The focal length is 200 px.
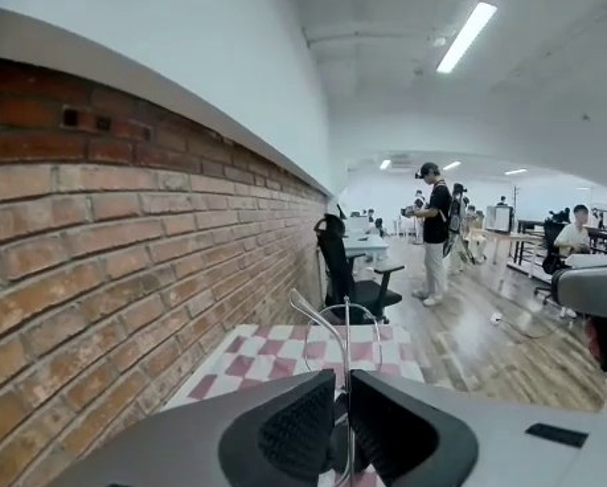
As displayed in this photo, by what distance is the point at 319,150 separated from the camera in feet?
6.620

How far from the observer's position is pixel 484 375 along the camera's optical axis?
2.812 ft

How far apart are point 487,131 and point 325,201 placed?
3.072 metres

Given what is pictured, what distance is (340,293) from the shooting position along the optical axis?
143.1cm

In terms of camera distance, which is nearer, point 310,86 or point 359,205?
point 310,86

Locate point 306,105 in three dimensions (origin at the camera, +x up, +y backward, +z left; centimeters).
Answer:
(112.8, -150.8, 1.2)

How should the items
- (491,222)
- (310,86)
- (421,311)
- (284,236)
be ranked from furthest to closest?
(491,222) → (421,311) → (310,86) → (284,236)

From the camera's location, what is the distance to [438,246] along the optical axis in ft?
6.384

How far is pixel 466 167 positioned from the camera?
3.548 m

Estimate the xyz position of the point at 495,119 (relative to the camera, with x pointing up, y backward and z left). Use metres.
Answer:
(2.304, -2.253, -3.111)

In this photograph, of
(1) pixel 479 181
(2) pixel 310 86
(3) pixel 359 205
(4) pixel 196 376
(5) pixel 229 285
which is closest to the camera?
(4) pixel 196 376

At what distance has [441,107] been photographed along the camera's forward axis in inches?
99.12

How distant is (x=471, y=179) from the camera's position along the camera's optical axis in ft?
11.578

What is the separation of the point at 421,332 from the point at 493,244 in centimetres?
353.0

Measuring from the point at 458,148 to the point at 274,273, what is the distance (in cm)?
349.6

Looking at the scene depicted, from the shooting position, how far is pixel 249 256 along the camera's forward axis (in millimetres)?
877

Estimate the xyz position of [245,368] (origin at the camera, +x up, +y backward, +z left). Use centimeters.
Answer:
(-32.7, -47.2, 16.7)

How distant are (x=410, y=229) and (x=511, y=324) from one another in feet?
12.337

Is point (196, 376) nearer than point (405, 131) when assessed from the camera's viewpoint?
Yes

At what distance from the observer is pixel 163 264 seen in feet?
1.521

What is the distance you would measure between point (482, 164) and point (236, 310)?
5401 millimetres

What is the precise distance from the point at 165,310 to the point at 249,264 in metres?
0.442
